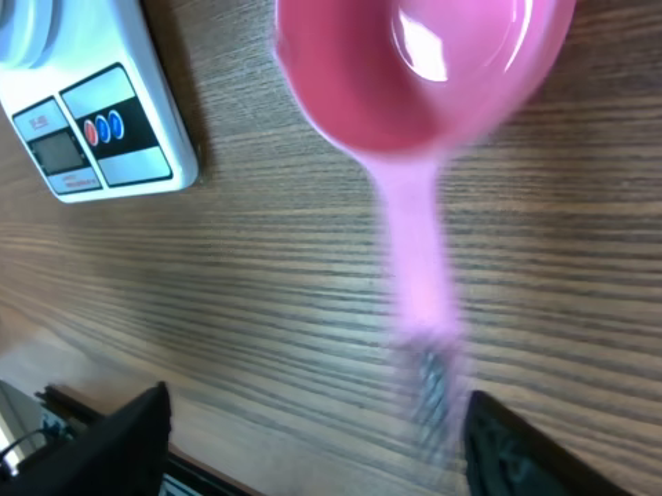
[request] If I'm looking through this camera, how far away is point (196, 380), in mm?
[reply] 318 mm
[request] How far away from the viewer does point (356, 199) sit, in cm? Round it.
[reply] 18 cm
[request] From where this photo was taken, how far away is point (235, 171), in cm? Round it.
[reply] 21 cm
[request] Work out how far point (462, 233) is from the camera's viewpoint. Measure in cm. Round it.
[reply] 16 cm
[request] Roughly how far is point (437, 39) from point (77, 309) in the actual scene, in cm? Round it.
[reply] 40 cm
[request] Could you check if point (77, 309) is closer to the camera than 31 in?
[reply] yes
